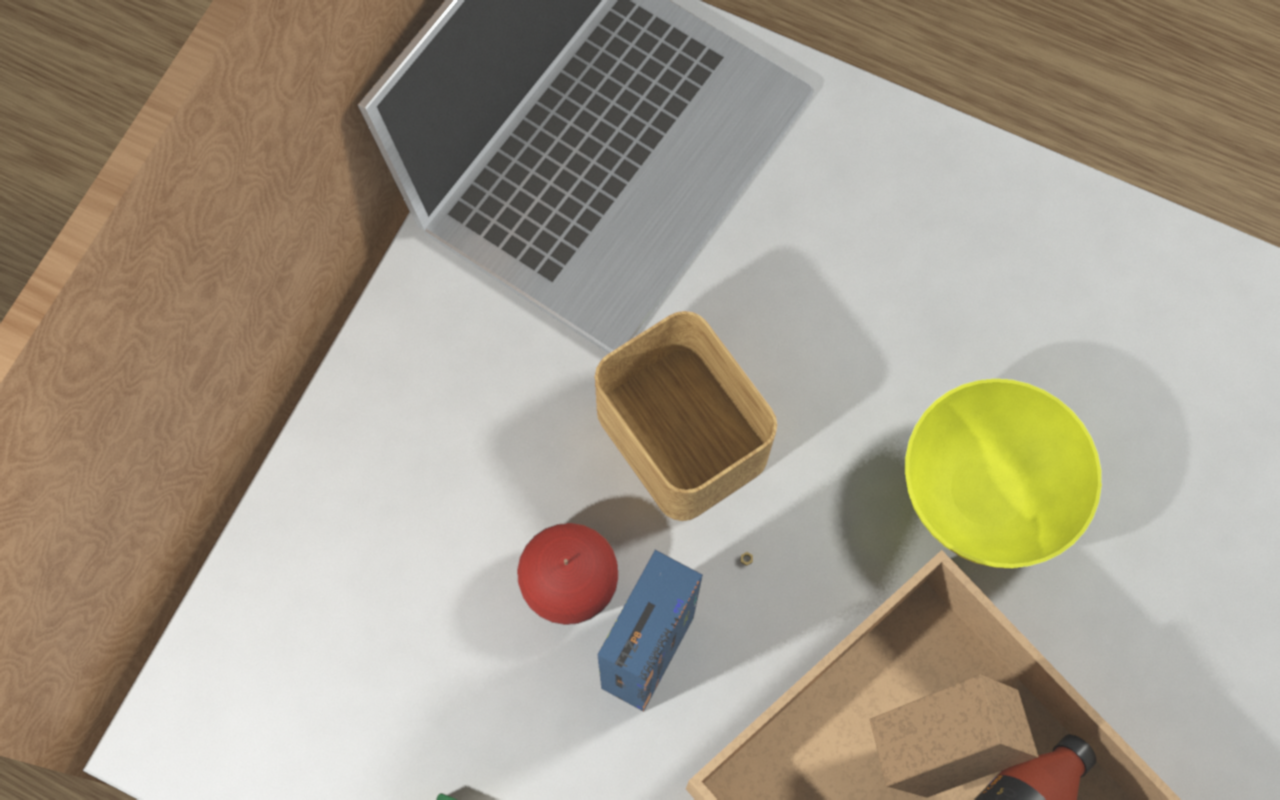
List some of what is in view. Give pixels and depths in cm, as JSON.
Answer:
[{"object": "box", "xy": [649, 630], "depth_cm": 110.9}, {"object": "laptop", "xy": [578, 145], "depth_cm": 140.0}]

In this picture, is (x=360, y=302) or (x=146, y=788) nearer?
(x=146, y=788)

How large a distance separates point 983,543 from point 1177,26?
4.015ft

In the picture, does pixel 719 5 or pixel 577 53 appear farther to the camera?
pixel 719 5

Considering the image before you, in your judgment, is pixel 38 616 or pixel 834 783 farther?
pixel 834 783

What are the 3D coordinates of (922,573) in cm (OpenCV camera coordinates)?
(21.5, 13.2, 121.8)

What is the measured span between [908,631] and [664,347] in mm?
303

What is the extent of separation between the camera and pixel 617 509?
1310 millimetres

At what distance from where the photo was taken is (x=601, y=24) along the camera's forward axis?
143.6 centimetres

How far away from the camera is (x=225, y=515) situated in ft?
4.446

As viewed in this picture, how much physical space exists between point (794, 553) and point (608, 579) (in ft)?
0.539

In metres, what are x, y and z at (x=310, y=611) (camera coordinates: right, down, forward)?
(-0.264, 0.169, 1.282)

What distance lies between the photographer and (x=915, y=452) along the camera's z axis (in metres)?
1.288

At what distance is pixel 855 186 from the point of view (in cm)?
140.2

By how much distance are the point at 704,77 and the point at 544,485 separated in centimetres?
39.5

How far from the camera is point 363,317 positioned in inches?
53.58

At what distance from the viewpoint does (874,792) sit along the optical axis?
1.238 meters

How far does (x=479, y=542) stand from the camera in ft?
4.267
